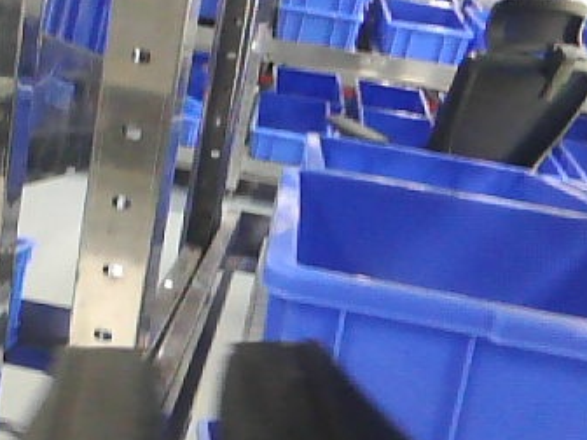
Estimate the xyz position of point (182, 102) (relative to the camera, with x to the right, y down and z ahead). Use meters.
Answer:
(-0.071, -0.076, 0.548)

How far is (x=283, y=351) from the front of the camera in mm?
111

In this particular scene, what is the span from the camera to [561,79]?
2173 mm

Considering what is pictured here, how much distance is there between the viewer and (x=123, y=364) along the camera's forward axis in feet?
0.345

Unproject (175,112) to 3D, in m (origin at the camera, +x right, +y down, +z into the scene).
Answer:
(-0.075, -0.068, 0.542)

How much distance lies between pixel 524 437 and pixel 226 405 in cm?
41.4

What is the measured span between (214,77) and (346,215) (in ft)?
1.035

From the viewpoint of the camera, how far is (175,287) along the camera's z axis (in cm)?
99.2

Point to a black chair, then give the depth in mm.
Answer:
(521, 81), 2166 mm

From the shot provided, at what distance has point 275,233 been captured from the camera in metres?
0.548

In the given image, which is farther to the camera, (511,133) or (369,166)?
(511,133)

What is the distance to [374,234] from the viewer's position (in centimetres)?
90.9

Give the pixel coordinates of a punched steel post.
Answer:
[138,65]

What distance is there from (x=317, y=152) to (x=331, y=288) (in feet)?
2.364

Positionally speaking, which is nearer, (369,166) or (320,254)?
(320,254)

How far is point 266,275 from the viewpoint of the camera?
1.508ft

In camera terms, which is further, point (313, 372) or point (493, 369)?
point (493, 369)

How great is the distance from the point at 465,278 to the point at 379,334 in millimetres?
448

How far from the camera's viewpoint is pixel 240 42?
1.101 meters
